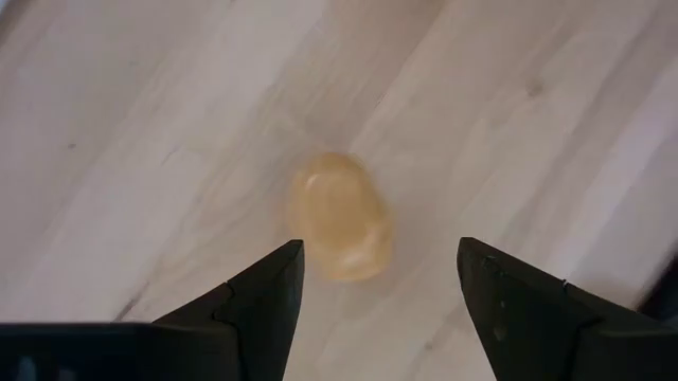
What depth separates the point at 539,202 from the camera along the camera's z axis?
18.8 centimetres

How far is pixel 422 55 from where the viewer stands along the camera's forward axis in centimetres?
17.3

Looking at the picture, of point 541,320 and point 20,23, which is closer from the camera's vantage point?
point 541,320

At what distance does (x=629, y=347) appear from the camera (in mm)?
49

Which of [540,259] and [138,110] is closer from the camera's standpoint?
[138,110]

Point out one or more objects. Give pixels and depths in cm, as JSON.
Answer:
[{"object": "tan potato", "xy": [339, 216], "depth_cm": 14.0}]

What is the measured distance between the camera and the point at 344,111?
0.561ft

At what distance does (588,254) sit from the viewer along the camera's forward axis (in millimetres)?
195

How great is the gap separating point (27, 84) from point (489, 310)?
0.678ft

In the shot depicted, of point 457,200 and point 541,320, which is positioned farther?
point 457,200

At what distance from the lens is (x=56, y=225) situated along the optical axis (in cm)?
15.8

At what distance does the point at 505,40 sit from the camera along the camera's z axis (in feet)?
0.583

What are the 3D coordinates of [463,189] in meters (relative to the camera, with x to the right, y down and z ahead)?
(0.064, -0.002, 0.182)

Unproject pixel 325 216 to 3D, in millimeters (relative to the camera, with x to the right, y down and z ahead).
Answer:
(-7, 9, 140)

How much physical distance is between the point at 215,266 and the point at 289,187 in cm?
5.3

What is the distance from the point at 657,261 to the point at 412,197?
0.156m

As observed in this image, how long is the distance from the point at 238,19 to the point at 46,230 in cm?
13.3

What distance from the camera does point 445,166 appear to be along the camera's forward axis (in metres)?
0.180
